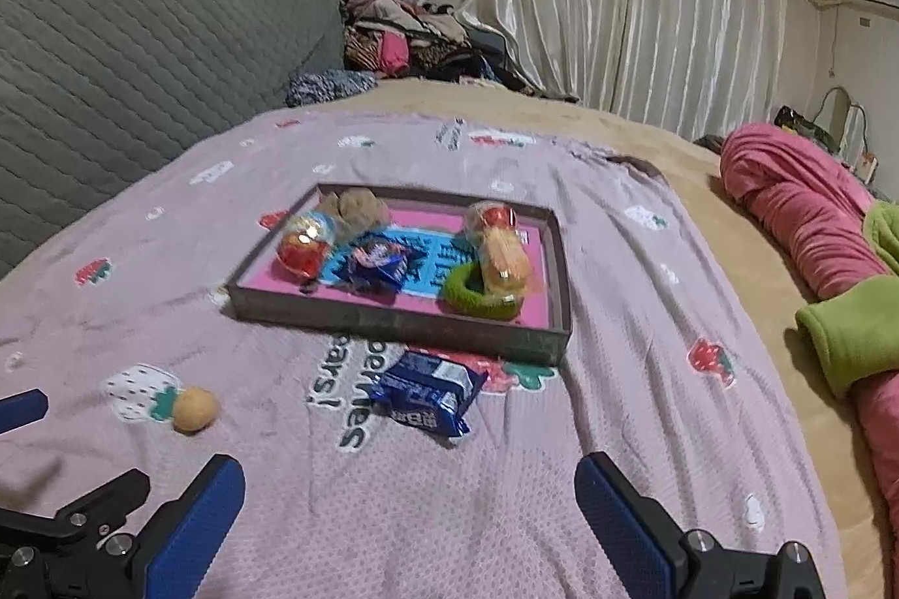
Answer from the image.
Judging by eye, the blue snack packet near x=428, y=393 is 9.9 inches from the camera.
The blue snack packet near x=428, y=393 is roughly 2.4 inches across.
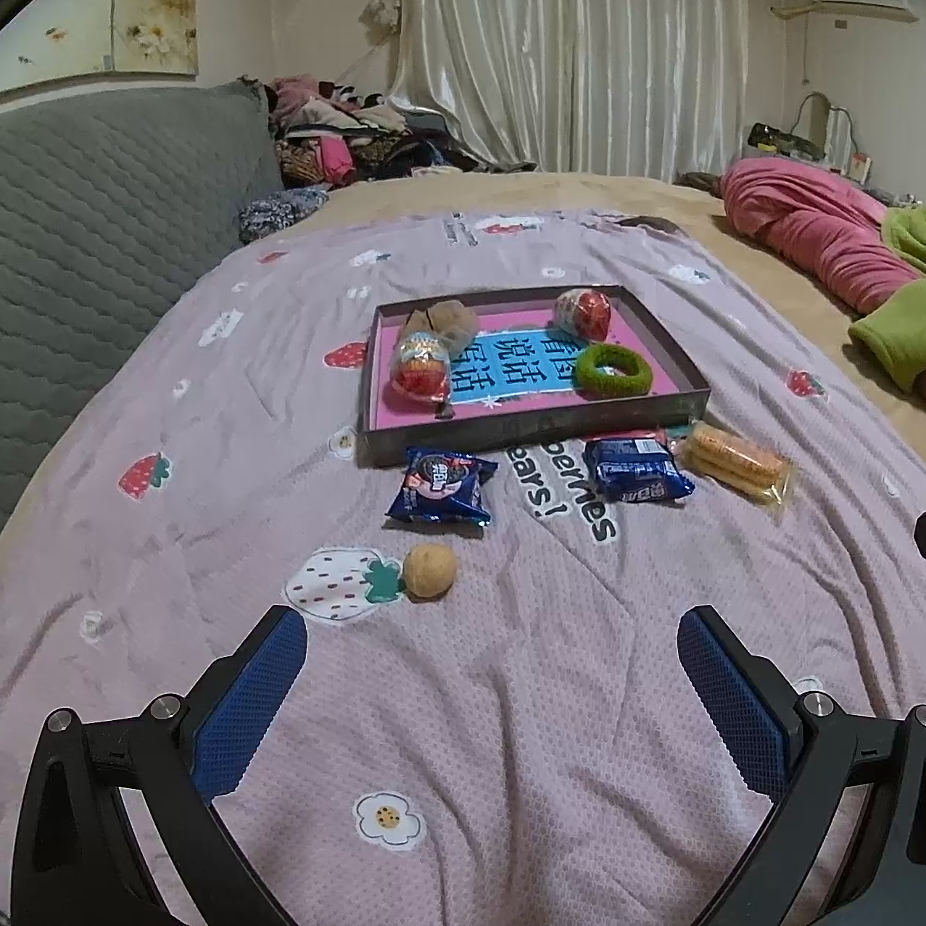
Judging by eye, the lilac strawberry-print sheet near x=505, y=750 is 7.6 inches from the camera.
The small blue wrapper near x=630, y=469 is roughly 2.5 inches across.
